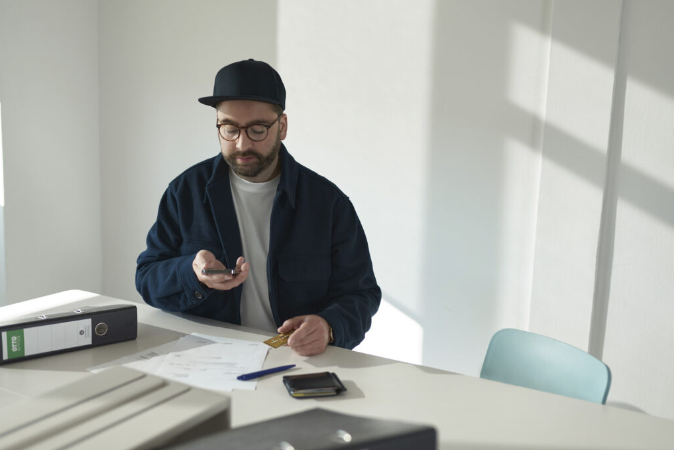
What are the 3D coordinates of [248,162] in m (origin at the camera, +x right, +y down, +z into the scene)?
(-0.31, -0.22, 2.11)

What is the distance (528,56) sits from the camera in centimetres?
288

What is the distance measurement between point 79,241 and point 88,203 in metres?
0.27

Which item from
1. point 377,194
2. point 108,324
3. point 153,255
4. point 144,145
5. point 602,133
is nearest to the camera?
point 108,324

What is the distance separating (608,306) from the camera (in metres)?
2.86

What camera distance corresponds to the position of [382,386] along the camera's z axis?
156 centimetres

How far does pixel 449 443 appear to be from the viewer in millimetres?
1276

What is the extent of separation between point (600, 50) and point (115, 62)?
2957 mm

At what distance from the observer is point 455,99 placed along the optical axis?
10.1ft

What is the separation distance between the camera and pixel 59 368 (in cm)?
159

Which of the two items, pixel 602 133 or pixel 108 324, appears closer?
pixel 108 324

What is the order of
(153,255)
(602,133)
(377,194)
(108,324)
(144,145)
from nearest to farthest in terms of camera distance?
(108,324)
(153,255)
(602,133)
(377,194)
(144,145)

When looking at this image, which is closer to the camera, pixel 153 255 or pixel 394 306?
pixel 153 255

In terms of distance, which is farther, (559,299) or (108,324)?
(559,299)

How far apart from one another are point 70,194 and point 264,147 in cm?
241

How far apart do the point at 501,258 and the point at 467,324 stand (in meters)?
0.40

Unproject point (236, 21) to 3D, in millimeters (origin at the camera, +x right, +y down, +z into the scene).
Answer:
(-586, -1190, 3578)

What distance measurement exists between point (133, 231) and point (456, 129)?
90.0 inches

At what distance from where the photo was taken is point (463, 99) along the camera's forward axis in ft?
10.0

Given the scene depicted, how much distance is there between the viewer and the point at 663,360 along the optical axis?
2773mm

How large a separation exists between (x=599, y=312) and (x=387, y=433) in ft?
7.70

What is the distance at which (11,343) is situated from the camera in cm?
160

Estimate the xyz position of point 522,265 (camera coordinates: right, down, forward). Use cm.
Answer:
(92, 20, 301)
